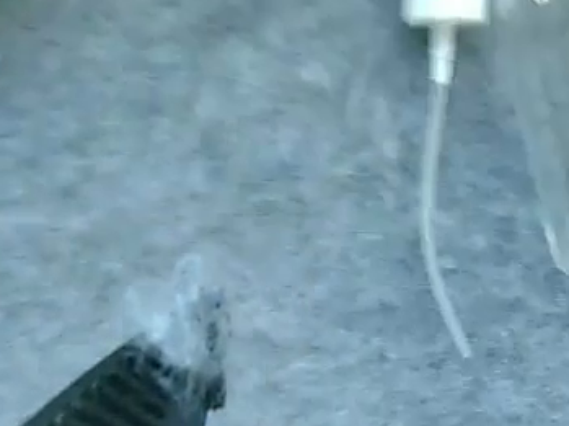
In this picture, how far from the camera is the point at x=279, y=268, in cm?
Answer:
23 cm
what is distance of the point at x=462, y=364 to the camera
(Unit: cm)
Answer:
24 cm
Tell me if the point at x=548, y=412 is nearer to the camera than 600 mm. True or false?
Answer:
true
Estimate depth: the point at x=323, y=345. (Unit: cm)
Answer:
24 cm
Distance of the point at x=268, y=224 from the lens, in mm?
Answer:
232 mm
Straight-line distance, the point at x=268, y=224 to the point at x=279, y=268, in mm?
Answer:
15 mm
